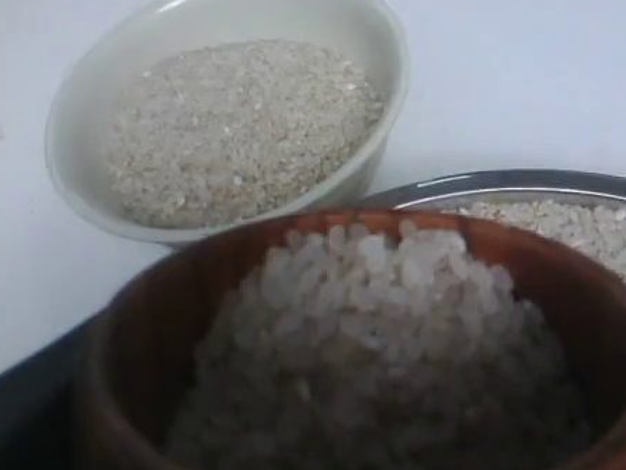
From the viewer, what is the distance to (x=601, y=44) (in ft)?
0.893

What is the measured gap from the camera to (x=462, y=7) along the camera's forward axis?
305 millimetres

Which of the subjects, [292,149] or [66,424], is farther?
[292,149]

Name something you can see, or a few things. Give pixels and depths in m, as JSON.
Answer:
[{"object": "cup", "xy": [128, 61], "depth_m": 0.269}]

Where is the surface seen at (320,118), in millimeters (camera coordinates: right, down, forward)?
(3, -41, 241)

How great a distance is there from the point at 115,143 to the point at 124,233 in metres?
0.053

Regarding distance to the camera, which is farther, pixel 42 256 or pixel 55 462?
pixel 42 256

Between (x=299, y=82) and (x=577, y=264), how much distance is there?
6.54 inches

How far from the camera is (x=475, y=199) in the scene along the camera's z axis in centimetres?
21.5

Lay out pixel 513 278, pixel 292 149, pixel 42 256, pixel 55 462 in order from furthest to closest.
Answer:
pixel 42 256
pixel 292 149
pixel 513 278
pixel 55 462

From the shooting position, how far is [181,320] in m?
0.113

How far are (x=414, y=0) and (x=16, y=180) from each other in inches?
7.71

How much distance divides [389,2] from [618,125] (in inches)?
4.95

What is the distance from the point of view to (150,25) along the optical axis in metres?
0.273

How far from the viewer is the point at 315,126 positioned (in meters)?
0.238

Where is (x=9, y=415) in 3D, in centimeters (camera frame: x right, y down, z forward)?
(-3.4, 2.0, 8.3)

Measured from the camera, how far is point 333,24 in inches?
10.13

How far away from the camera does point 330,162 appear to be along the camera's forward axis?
0.745ft
